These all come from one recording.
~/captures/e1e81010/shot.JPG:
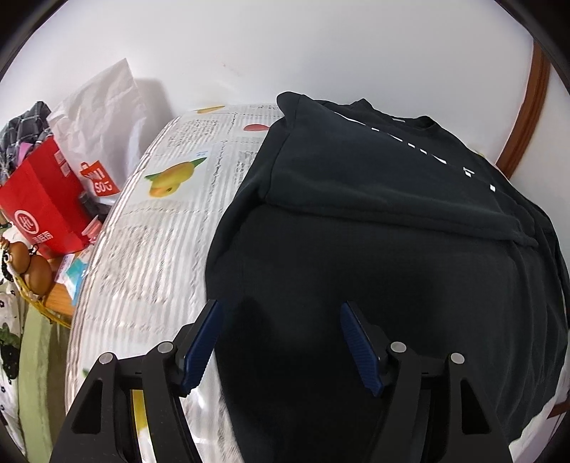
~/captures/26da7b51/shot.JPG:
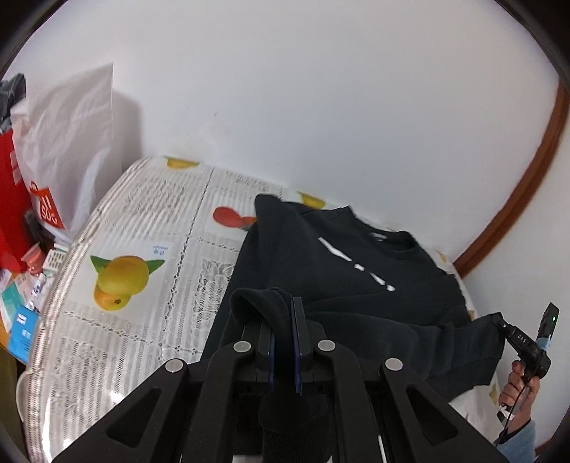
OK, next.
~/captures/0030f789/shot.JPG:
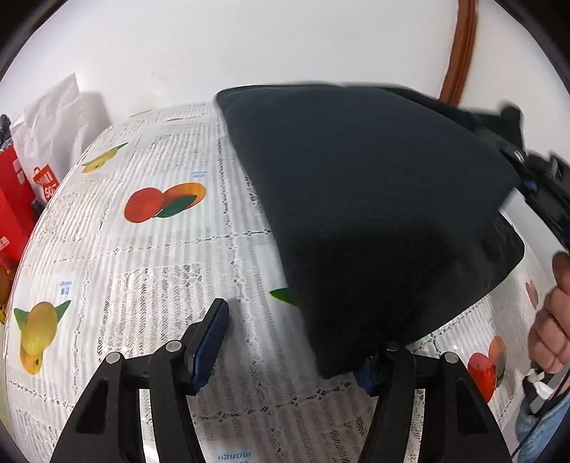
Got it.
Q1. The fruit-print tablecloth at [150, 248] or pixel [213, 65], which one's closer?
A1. the fruit-print tablecloth at [150, 248]

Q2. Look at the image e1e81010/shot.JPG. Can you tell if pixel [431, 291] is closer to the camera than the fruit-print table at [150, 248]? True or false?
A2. true

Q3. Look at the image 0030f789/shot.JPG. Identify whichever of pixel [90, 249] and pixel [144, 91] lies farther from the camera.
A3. pixel [144, 91]

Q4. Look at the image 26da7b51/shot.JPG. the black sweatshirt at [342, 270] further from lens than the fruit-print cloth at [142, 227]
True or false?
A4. true

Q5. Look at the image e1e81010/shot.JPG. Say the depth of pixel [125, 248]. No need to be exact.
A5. 176 mm

